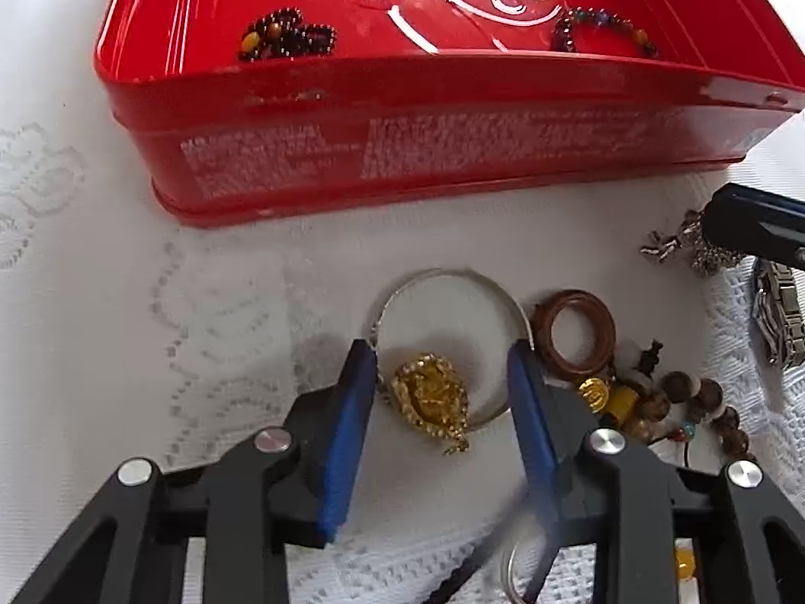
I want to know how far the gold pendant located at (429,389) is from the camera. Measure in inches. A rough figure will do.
5 inches
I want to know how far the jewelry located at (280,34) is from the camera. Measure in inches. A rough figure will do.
6 inches
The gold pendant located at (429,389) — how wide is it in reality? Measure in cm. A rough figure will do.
2 centimeters
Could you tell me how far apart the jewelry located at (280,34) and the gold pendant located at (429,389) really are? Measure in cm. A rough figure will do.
13 centimeters
